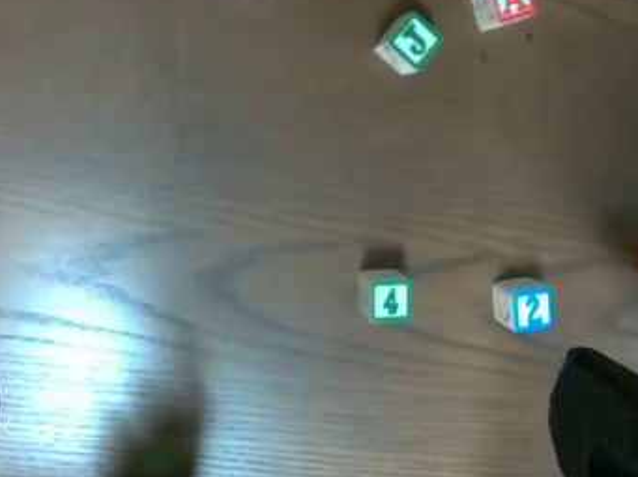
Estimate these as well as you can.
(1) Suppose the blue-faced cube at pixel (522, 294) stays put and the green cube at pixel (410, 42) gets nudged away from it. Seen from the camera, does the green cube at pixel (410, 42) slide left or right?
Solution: left
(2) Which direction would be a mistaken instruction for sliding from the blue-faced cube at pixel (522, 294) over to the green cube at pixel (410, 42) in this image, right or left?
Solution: right
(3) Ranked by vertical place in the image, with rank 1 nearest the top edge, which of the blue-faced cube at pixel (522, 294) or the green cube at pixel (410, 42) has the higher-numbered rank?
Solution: the blue-faced cube
